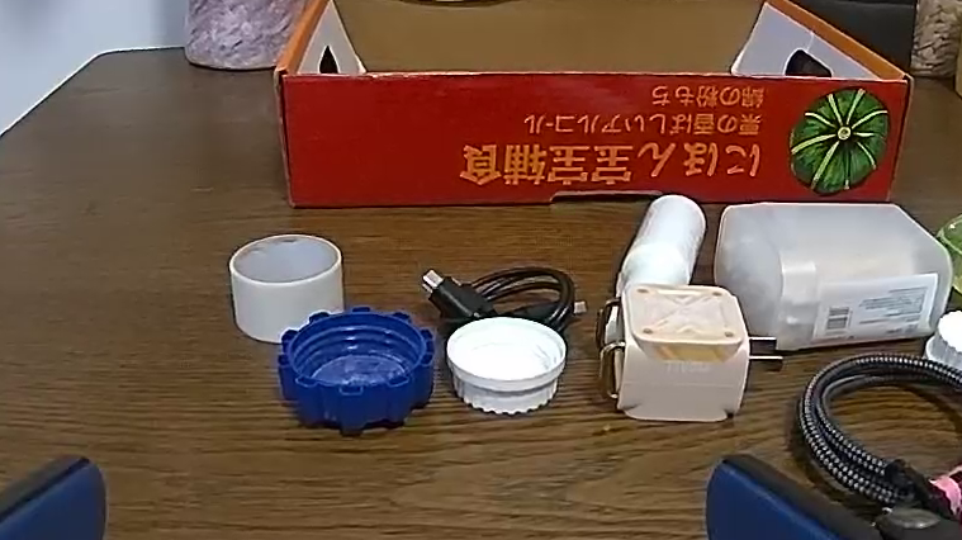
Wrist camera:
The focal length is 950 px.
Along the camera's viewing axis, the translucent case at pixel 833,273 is 32.8cm out.
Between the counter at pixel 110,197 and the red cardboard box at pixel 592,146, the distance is 25.7cm.
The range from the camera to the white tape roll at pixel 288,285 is 35.2cm.
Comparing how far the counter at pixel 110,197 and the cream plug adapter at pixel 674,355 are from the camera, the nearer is the cream plug adapter.
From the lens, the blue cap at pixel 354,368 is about 32.2cm away.
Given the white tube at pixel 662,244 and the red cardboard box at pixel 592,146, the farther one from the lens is the red cardboard box.
